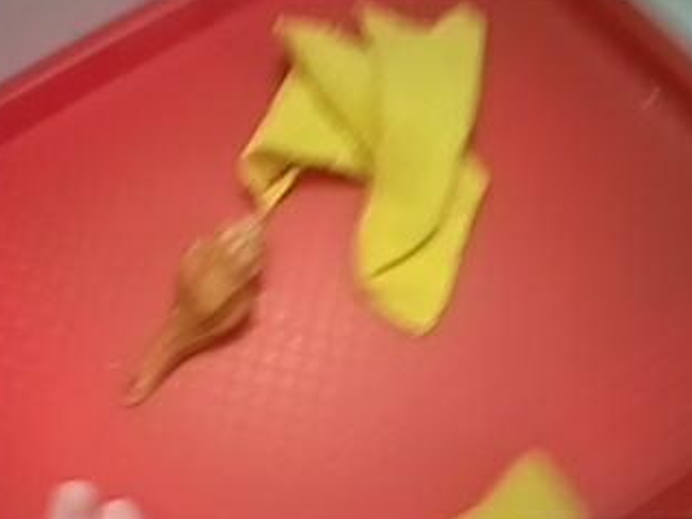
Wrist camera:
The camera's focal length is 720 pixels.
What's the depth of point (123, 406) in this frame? Approximately 0.265 m.
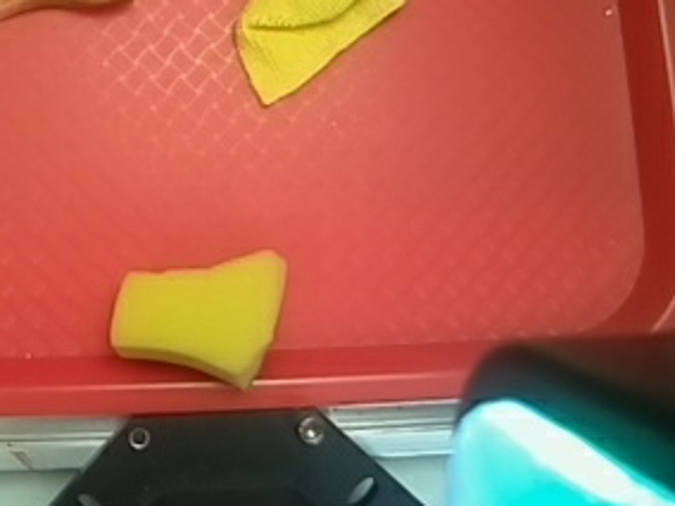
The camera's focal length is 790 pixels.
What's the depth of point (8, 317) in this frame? Approximately 0.276 m.
